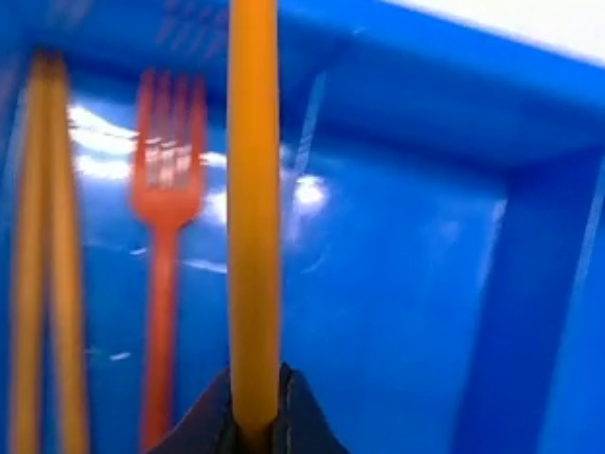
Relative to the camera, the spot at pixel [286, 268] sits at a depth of 0.249 m.
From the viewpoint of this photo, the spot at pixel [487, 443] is 0.235 m away.
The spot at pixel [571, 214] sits 0.219 m from the camera.
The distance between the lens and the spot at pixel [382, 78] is 0.198 m.
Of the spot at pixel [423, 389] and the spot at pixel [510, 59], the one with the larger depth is the spot at pixel [423, 389].
